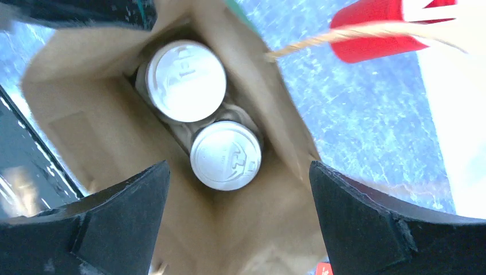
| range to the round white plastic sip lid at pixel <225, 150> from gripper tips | 0.151 m |
